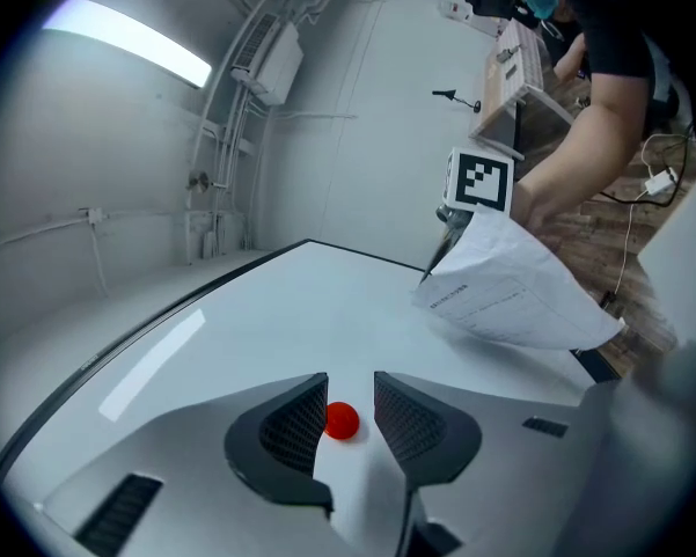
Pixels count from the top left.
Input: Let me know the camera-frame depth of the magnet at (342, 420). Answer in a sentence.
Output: The distance from the camera to the magnet at (342, 420) is 0.110 m.
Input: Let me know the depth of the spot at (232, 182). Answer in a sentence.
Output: The distance from the camera to the spot at (232, 182) is 1.597 m.
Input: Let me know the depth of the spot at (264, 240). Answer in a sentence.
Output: The distance from the camera to the spot at (264, 240) is 2.211 m.
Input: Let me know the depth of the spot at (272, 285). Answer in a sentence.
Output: The distance from the camera to the spot at (272, 285) is 0.272 m.
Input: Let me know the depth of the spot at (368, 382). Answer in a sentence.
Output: The distance from the camera to the spot at (368, 382) is 0.149 m.
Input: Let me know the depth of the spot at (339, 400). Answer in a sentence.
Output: The distance from the camera to the spot at (339, 400) is 0.128 m.
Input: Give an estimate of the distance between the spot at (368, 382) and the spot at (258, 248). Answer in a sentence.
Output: The real-world distance between the spot at (368, 382) and the spot at (258, 248) is approximately 2.486 m.
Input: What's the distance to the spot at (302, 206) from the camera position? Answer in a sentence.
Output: The estimated depth of the spot at (302, 206) from the camera is 2.040 m.
